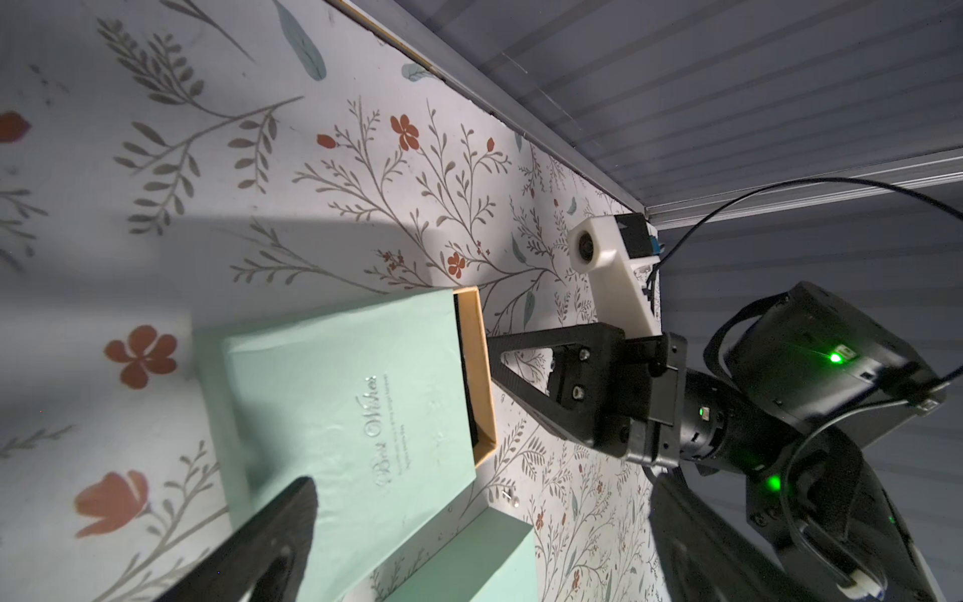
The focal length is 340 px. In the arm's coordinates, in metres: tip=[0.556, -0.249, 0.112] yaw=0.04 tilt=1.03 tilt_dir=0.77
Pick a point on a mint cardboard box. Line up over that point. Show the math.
Mint cardboard box: pixel (336, 390)
Spot straight below the gripper: (374, 457)
Offset right in the picture ≈ -0.017 m
Offset up in the picture ≈ 0.024 m
Picture right, in the arm's axes = (cos(yaw), sin(yaw)) = (cos(0.04), sin(0.04)) = (0.999, 0.040)
Picture up, in the arm's axes = (-sin(yaw), cos(yaw)) = (-0.040, 0.999)
Move = offset right × picture right + offset up × picture up = -0.017 × (0.999, 0.040) + 0.024 × (-0.040, 0.999) = (-0.018, 0.023) m
Goal = tip + move = (0.556, -0.249) + (-0.018, 0.023) = (0.538, -0.226) m
Length of the move = √((-0.018)² + 0.023²) = 0.029 m
Lined up to begin with (within 0.02 m)? 0.029 ≥ 0.02, so no
